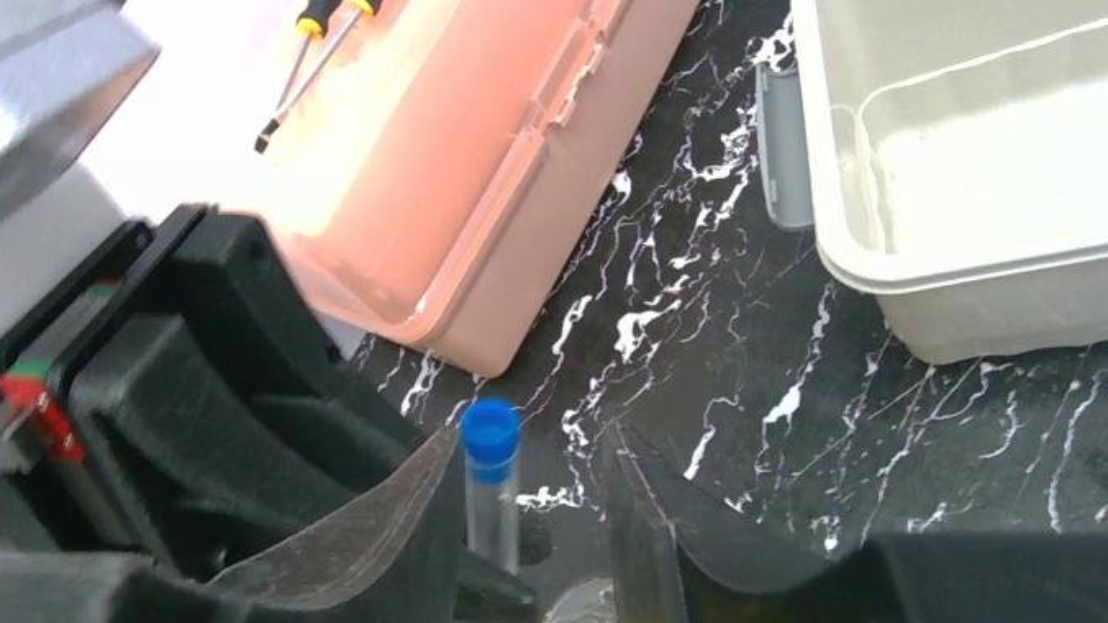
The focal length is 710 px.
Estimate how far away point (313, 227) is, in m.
0.404
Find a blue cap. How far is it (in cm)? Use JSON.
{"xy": [489, 422], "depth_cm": 15.6}
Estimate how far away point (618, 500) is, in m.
0.121
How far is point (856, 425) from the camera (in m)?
0.404
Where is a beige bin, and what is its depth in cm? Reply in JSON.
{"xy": [449, 145], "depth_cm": 44.5}
